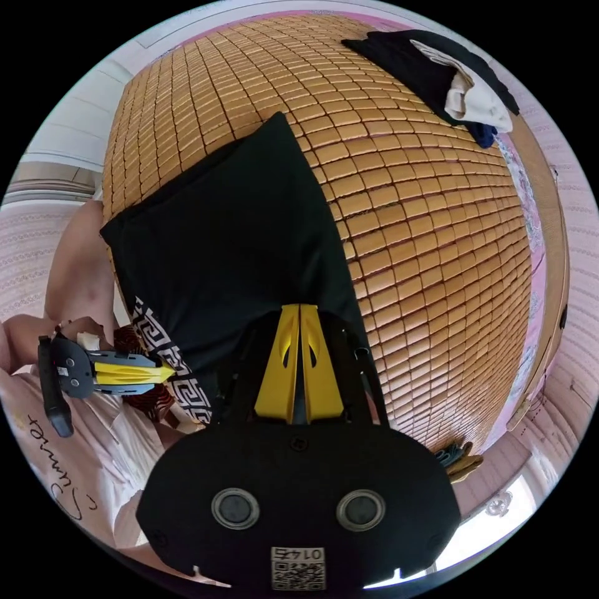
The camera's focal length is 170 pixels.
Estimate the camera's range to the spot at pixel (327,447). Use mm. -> 42 millimeters
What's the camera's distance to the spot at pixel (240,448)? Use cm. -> 4.1 centimeters
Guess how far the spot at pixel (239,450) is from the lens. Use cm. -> 4.0 centimeters
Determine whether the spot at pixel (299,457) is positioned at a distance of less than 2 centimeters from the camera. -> no
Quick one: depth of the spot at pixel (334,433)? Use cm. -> 4.5 centimeters
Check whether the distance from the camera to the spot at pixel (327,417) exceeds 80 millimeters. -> no
